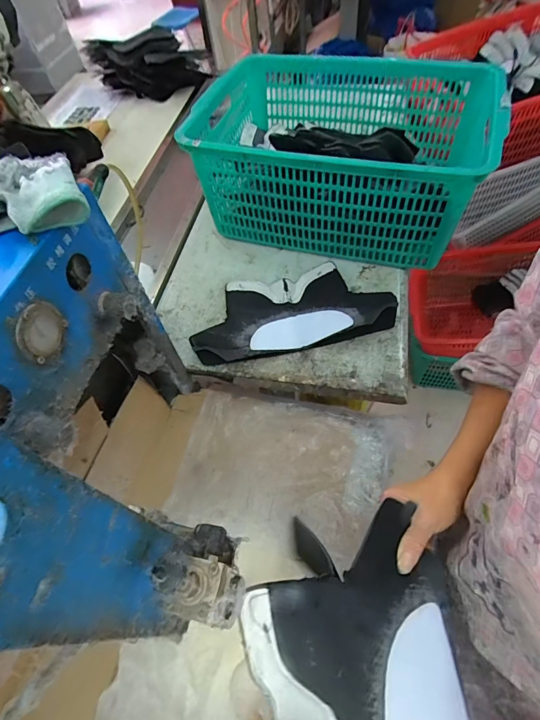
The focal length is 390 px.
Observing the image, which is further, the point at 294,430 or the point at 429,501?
the point at 294,430

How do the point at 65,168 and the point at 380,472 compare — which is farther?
the point at 380,472

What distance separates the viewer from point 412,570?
1.226 feet

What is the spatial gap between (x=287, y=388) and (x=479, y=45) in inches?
53.09

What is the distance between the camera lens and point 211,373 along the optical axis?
720 millimetres

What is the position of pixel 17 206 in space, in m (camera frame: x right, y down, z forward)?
(-0.228, -0.139, 0.353)

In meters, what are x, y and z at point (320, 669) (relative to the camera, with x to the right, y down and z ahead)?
(0.045, 0.275, 0.347)

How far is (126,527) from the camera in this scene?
0.667 feet

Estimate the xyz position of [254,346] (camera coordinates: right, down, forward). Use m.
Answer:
(-0.028, -0.026, 0.723)

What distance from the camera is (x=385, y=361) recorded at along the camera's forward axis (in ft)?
2.293

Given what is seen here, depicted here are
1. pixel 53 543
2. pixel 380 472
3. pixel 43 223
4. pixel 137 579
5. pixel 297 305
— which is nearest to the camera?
pixel 53 543

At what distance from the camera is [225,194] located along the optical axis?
0.800 m

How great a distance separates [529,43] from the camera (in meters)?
1.177

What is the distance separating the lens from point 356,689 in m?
0.336

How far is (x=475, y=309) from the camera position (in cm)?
149.0

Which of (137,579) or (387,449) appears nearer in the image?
(137,579)

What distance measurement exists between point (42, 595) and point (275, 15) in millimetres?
2740

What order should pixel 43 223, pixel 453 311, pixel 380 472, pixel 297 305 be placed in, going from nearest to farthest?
pixel 43 223 < pixel 380 472 < pixel 297 305 < pixel 453 311

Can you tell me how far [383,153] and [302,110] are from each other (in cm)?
43.5

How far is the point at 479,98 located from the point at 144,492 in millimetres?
1084

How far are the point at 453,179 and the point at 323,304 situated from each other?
0.953ft

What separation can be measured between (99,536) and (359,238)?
72.0cm

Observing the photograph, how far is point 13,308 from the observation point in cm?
34.8
